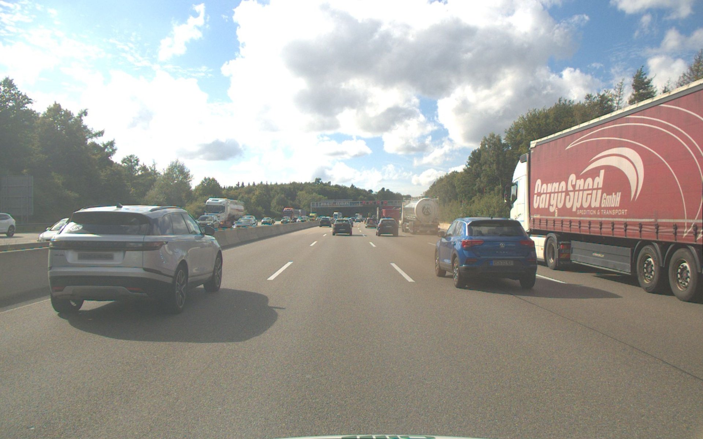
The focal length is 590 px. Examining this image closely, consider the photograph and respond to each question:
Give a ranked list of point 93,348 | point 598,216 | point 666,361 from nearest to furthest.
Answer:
1. point 666,361
2. point 93,348
3. point 598,216

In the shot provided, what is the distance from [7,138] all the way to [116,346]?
7066 cm

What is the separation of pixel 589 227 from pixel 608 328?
25.8 feet

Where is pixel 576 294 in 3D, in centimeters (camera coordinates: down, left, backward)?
(155, -452, -1219)

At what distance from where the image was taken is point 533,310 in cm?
1005

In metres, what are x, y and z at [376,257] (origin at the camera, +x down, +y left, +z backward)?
(1.56, -0.75, -23.33)

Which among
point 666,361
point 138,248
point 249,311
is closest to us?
point 666,361

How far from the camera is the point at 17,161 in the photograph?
68.5m

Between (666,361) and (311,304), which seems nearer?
(666,361)

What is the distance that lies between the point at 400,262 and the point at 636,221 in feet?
28.8

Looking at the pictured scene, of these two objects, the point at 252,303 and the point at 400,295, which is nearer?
the point at 252,303

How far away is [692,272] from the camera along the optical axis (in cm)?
1134

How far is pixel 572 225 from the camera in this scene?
16.8 metres

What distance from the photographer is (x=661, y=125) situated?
12207 millimetres

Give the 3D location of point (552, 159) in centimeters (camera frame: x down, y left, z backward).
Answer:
(-168, -610, -1847)

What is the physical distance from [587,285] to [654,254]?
1.69 meters

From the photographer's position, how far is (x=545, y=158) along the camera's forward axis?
1925 cm

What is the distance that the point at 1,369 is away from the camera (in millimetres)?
5909

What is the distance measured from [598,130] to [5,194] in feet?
194

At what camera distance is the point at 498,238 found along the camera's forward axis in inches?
456

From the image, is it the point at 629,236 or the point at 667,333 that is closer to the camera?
the point at 667,333

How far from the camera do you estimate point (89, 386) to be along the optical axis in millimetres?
5437

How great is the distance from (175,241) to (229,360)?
10.9 ft
